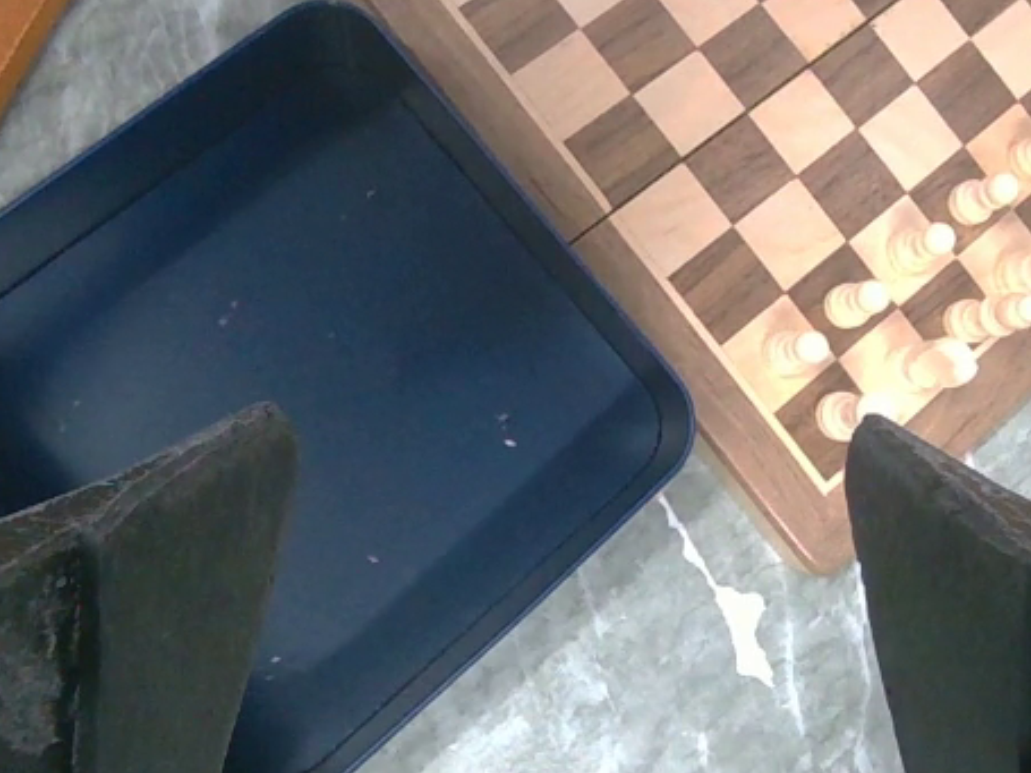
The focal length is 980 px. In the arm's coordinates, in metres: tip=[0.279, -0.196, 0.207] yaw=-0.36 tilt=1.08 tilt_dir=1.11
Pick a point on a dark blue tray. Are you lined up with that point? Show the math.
Dark blue tray: pixel (284, 327)
Where the gripper would land, going straight down: (489, 458)
Error right in the picture ~ -0.072 m
Error up in the picture ~ 0.043 m
Picture right, in the arm's axes = (cos(yaw), sin(yaw)) = (cos(-0.36), sin(-0.36)) = (0.936, -0.352)
Picture up, in the arm's axes = (-sin(yaw), cos(yaw)) = (0.352, 0.936)
Move = error right * picture right + error up * picture up = -0.072 * (0.936, -0.352) + 0.043 * (0.352, 0.936) = (-0.052, 0.066) m
Target = tip + move = (0.279, -0.196) + (-0.052, 0.066) = (0.227, -0.130) m
Length of the move = sqrt((-0.052)**2 + 0.066**2) = 0.084 m
Lined up (within 0.02 m)? 0.084 >= 0.02, so no
